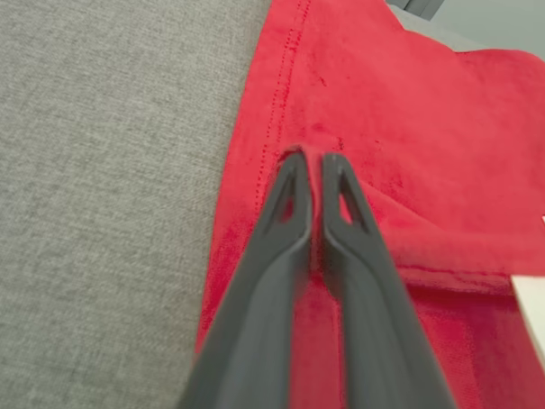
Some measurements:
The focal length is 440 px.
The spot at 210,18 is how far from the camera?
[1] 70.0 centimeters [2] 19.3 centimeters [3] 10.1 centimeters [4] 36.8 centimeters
[2] 19.3 centimeters
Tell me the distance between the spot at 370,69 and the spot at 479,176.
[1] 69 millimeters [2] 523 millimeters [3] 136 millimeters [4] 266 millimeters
[1] 69 millimeters
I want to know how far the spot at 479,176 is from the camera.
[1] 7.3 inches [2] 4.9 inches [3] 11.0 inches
[1] 7.3 inches
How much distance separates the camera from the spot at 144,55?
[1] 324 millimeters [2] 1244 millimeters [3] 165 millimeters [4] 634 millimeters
[3] 165 millimeters
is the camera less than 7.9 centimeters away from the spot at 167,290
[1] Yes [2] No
[2] No
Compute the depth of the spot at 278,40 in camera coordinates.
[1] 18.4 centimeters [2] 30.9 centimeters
[1] 18.4 centimeters
